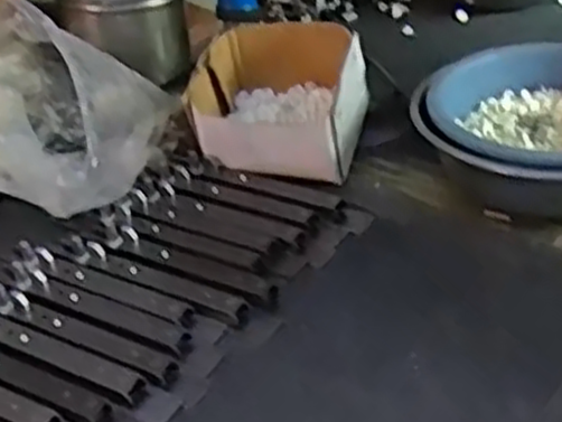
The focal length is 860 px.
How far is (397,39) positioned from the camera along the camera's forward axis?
100.0 centimetres

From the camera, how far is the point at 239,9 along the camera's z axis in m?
0.87

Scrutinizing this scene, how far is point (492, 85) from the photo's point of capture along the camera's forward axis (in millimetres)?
765

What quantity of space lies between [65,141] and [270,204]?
22.0 cm

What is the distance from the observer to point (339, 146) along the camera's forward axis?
714 mm

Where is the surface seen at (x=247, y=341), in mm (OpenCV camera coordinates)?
(-22, 87, 572)

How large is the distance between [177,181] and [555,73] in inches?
13.71

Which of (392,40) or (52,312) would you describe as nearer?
(52,312)

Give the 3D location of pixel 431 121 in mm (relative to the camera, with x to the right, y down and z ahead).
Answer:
(120, -71, 683)

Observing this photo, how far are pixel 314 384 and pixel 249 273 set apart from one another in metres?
0.12

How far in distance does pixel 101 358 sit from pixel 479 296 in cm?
26.3

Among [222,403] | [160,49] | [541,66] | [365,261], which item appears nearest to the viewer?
[222,403]

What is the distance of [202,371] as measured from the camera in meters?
0.55

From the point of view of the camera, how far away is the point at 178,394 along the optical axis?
1.746 ft

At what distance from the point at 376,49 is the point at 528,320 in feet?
1.57

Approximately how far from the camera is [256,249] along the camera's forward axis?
652 millimetres

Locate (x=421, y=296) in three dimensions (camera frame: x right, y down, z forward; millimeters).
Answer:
(100, 60, 609)

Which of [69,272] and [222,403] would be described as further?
[69,272]

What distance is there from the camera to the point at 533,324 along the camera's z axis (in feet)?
1.89

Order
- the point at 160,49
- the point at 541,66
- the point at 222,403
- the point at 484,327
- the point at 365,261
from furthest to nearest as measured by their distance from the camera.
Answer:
the point at 160,49
the point at 541,66
the point at 365,261
the point at 484,327
the point at 222,403

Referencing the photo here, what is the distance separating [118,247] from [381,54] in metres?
0.44

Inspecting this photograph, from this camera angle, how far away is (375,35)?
1012 millimetres

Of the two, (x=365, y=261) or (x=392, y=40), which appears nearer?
(x=365, y=261)
